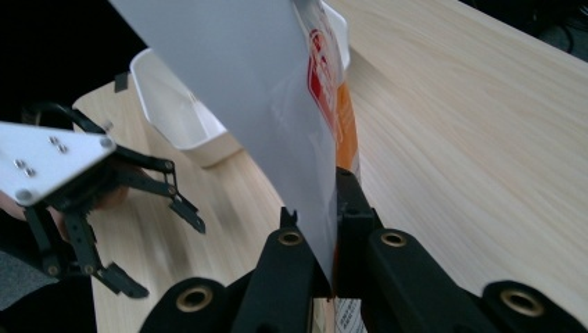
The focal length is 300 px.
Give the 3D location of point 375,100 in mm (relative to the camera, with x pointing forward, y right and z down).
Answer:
(377, 102, -82)

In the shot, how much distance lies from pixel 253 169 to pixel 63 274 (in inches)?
7.71

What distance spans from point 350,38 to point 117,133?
371 mm

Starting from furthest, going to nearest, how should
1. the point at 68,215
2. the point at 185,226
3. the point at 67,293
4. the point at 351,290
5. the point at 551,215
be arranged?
1. the point at 67,293
2. the point at 185,226
3. the point at 551,215
4. the point at 68,215
5. the point at 351,290

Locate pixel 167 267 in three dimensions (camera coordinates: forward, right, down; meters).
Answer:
(0.307, -0.129, 0.103)

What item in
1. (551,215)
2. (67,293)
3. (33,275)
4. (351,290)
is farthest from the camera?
(33,275)

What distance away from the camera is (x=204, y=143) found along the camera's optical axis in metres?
0.320

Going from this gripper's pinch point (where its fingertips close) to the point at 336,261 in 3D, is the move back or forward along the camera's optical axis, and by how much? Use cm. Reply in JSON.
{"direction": "back", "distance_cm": 3.4}

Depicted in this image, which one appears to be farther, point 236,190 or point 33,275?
point 33,275

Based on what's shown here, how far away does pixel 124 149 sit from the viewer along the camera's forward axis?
0.249m

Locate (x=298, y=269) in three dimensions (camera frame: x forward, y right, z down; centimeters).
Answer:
(6.2, 0.1, 2.1)

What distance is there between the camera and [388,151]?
332 mm

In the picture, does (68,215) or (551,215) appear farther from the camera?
(551,215)

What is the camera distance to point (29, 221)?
0.710ft

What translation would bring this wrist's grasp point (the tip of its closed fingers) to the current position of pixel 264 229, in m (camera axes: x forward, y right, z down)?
(0.197, -0.039, 0.058)

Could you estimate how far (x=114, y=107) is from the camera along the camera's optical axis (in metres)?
0.468

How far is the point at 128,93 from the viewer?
0.481m

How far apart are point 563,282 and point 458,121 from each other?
176 millimetres

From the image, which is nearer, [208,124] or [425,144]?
[425,144]

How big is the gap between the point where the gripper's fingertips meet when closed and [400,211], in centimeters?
20.7

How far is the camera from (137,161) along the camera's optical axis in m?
0.255

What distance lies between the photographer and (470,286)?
0.811 ft

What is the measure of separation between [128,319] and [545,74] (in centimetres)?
52.2

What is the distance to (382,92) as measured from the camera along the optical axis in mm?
382

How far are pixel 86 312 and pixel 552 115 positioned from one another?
1.929ft

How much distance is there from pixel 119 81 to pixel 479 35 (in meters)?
0.553

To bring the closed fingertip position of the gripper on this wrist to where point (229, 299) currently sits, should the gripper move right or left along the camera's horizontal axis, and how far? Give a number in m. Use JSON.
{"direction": "left", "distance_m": 0.021}
